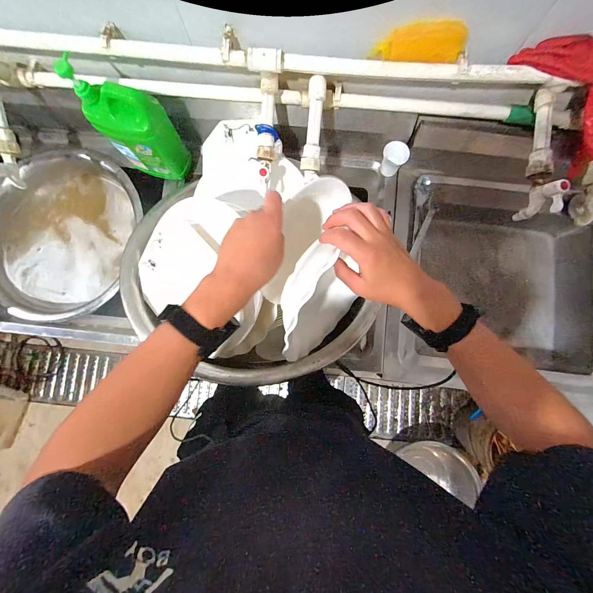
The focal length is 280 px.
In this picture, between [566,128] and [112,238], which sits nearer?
[566,128]

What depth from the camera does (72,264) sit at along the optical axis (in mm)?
793

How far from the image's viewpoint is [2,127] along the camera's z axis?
59.0 cm

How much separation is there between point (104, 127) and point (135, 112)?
99mm

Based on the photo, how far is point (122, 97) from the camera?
0.520 m

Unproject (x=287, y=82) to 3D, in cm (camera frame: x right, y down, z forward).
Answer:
(-2.0, -45.8, 60.1)

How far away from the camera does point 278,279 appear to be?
0.484m

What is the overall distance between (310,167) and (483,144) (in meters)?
0.409

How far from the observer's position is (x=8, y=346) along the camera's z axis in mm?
1499

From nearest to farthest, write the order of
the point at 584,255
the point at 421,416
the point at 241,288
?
1. the point at 241,288
2. the point at 584,255
3. the point at 421,416

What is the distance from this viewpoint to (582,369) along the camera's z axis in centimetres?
73.3

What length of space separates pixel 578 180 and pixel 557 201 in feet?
0.458

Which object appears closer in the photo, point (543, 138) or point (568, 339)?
point (543, 138)

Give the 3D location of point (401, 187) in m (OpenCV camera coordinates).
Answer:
(0.278, -0.287, 0.744)

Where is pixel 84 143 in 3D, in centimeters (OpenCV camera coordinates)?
(-58.3, -42.1, 77.5)

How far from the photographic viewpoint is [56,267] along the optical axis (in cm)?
78.7

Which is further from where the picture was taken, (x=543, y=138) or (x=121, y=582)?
(x=543, y=138)

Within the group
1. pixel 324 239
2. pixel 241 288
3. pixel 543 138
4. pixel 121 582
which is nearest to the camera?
pixel 121 582

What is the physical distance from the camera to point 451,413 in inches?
54.78

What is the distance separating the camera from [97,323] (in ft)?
2.381

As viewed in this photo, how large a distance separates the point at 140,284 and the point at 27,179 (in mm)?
534

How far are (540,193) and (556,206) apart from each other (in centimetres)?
4.3

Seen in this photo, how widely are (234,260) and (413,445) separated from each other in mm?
1504
